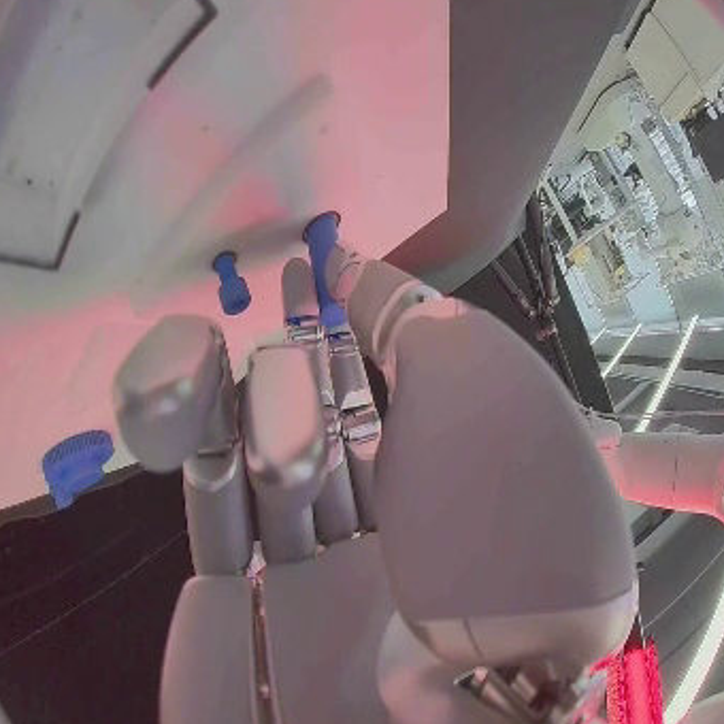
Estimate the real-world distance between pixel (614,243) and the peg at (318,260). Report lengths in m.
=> Estimated: 3.83 m.
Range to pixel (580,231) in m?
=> Pixel (580,231) sits about 2.51 m away.
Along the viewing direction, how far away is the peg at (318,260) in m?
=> It's about 0.13 m away.
